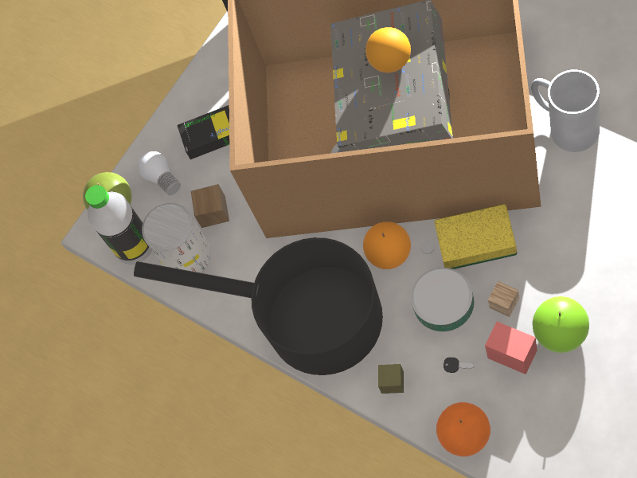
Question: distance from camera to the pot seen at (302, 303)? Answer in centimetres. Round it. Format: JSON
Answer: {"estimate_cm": 200}

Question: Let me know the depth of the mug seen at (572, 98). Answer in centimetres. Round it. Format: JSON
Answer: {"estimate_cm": 201}

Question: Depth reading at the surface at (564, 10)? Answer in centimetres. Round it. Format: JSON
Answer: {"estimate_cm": 212}

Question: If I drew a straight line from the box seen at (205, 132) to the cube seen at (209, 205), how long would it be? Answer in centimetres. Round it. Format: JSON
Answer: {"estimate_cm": 13}

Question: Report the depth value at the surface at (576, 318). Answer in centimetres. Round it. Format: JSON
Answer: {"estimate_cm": 185}

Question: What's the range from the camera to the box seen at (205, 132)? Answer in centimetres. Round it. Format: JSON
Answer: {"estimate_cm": 212}

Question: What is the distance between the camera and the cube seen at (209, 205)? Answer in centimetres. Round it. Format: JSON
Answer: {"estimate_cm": 205}

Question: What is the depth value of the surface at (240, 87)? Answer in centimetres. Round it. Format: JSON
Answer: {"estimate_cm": 196}

